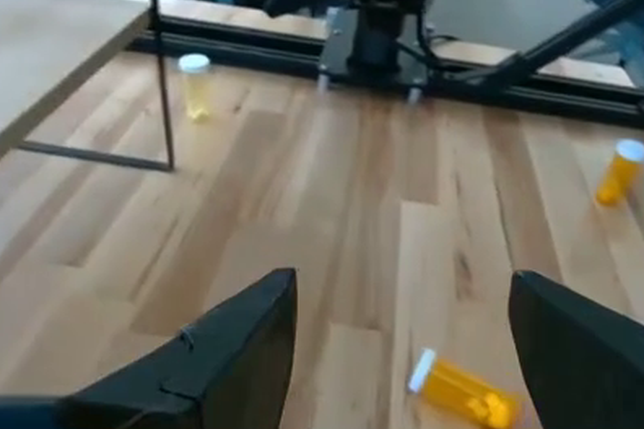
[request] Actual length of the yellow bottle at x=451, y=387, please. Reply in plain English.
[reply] At its longest, the yellow bottle at x=451, y=387 measures roughly 6.4 cm.
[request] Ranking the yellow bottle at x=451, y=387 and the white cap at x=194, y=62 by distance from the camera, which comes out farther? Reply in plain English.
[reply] Given the yellow bottle at x=451, y=387 and the white cap at x=194, y=62, the farther one from the lens is the white cap.
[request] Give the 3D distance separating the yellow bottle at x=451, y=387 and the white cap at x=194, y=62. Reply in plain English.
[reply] The 3D distance between the yellow bottle at x=451, y=387 and the white cap at x=194, y=62 comes to 36.8 cm.
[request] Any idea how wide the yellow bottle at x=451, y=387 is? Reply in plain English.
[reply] The real-world width of the yellow bottle at x=451, y=387 is close to 2.4 cm.
